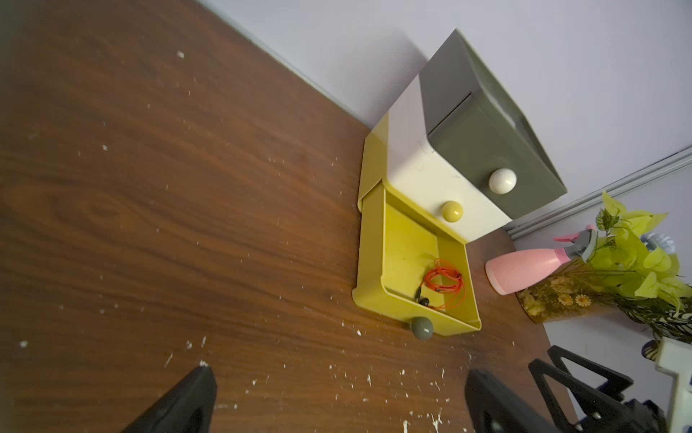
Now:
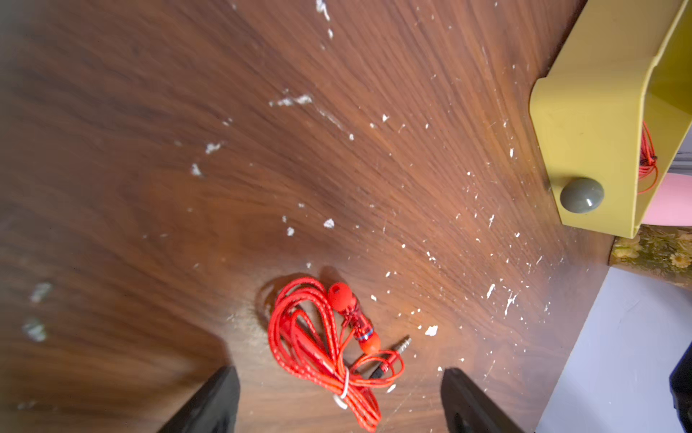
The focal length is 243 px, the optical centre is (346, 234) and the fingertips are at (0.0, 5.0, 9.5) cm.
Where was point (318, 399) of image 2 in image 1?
out of view
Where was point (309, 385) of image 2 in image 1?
out of view
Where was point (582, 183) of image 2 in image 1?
[417, 321]
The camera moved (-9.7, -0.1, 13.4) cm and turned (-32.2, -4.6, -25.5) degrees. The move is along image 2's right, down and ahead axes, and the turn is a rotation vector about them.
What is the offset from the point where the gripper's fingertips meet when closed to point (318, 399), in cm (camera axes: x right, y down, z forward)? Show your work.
In image 1: out of view, so can't triangulate
Estimated depth ≈ 13.1 cm
Right of the camera ≈ -1.5 cm
Down from the camera ≈ 8.3 cm
From the fingertips = (right, down, depth) - fingertips = (-1.5, 8.3, 13.1) - (0.0, 5.0, 9.5) = (-1.5, 3.3, 3.6) cm
Between the fingers? no
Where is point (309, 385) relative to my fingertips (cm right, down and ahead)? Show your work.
In image 1: out of view, so can't triangulate
Estimated depth ≈ 12.5 cm
Right of the camera ≈ -1.9 cm
Down from the camera ≈ 7.2 cm
From the fingertips = (right, down, depth) - fingertips = (-1.9, 7.2, 12.5) - (0.0, 5.0, 9.5) = (-1.9, 2.2, 3.0) cm
Between the fingers? no
